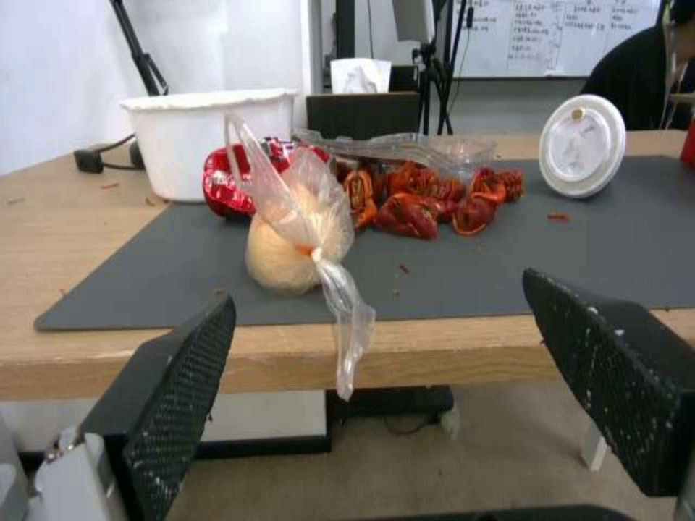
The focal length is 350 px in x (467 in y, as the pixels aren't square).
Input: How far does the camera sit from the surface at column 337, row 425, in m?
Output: I'd estimate 1.201 m.
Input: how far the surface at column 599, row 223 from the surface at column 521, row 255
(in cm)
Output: That's roughly 12.6 cm.
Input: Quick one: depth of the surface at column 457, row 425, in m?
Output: The surface at column 457, row 425 sits about 1.180 m away.
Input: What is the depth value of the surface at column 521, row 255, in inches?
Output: That's 12.1 in.
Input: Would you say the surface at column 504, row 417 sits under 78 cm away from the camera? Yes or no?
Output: No.
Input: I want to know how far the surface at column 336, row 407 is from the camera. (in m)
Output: Maybe 1.247 m.
